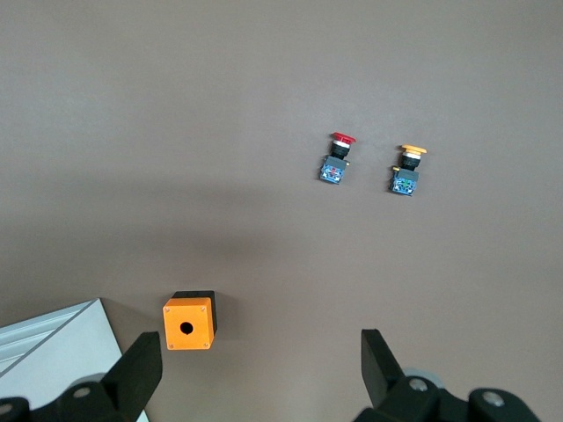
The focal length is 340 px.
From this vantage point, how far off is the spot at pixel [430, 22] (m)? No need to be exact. 0.52 metres
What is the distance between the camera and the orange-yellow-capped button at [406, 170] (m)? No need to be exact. 0.54 metres
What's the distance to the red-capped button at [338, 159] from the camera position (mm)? 539 millimetres
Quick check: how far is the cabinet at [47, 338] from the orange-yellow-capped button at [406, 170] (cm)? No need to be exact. 58 centimetres
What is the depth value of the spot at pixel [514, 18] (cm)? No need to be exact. 52 centimetres
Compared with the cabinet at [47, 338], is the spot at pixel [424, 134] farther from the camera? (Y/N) Y
